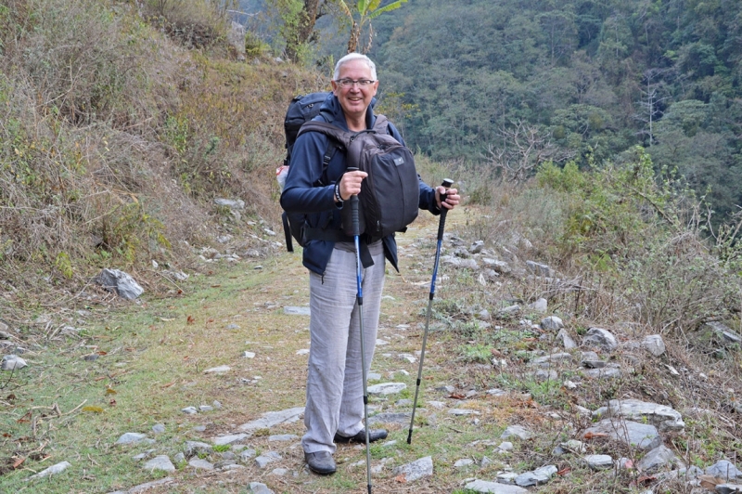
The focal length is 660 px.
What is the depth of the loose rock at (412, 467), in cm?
327.3
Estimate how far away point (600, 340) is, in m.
5.03
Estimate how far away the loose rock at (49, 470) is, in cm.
326.8
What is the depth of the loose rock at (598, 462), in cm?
302.3
